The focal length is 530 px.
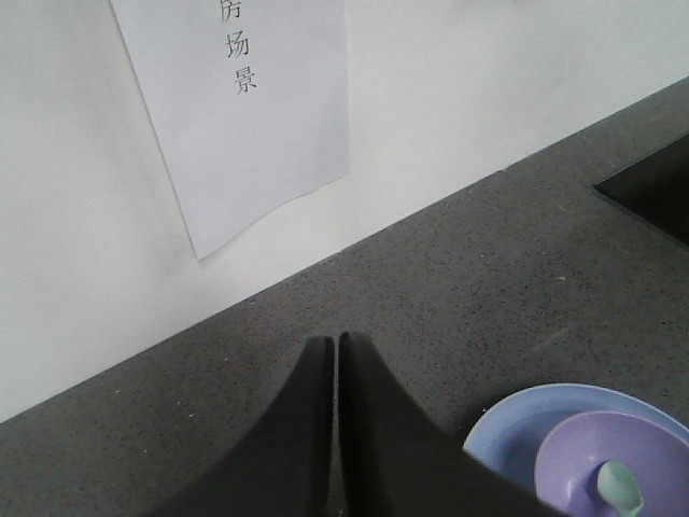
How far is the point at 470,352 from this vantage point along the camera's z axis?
22.29 inches

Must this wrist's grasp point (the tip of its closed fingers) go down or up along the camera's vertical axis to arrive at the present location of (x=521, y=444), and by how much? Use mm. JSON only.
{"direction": "down", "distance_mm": 152}

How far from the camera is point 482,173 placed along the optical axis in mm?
759

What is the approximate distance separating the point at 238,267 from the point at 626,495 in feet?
1.402

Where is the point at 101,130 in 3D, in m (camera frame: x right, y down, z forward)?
(-0.191, -0.088, 0.443)

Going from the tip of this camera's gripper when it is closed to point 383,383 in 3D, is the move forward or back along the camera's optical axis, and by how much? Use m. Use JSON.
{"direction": "back", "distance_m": 0.028}

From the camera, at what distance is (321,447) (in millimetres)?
76

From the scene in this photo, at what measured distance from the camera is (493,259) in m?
0.655

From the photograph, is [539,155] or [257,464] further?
[539,155]

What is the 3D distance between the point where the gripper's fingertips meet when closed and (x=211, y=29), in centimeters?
38.5

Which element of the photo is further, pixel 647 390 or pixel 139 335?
pixel 139 335

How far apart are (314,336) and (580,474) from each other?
0.939ft

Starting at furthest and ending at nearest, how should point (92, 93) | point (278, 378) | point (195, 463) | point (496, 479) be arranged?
1. point (278, 378)
2. point (195, 463)
3. point (92, 93)
4. point (496, 479)

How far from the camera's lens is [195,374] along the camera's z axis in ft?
1.915

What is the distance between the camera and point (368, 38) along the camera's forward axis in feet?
1.737

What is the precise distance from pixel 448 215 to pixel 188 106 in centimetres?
39.1

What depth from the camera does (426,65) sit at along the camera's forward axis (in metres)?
0.588

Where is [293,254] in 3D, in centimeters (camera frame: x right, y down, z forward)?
(-4.9, 2.2, 65.4)

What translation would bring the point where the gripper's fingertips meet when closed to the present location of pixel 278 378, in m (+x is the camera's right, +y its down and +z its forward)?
(-0.059, 0.120, 0.448)

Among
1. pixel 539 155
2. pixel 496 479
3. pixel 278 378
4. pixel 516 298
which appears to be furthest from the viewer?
pixel 539 155

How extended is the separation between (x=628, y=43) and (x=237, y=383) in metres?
0.696

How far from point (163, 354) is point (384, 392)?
1.850 ft

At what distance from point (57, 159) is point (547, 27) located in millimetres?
563

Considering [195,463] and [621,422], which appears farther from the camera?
[195,463]

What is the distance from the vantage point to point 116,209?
49.2cm

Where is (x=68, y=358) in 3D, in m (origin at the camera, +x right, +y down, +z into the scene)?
(-0.278, 0.126, 0.564)

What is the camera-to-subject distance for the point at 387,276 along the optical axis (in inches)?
25.78
